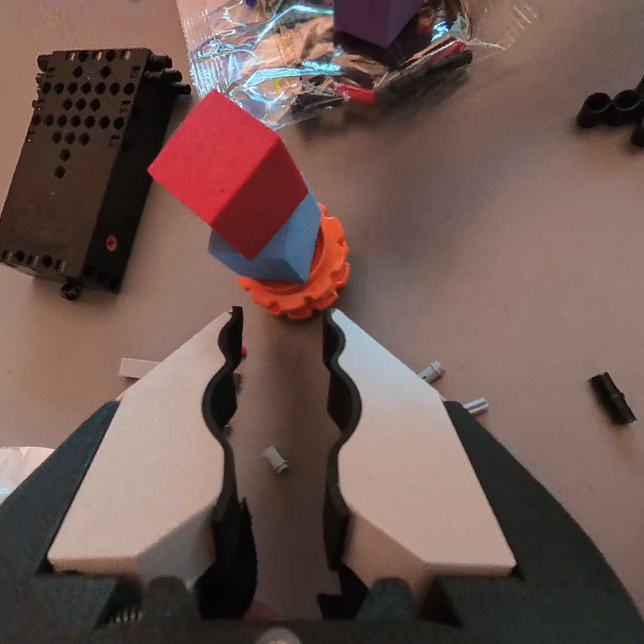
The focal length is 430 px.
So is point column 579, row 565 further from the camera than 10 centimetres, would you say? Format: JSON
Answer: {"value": false}
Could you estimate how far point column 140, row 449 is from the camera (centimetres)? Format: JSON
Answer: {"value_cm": 7.7}
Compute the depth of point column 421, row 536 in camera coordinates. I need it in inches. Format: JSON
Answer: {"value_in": 2.6}
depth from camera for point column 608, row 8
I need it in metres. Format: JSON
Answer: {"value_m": 0.172}
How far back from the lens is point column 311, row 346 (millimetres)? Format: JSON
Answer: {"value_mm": 168}
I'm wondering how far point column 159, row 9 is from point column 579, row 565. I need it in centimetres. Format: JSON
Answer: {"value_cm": 28.0}
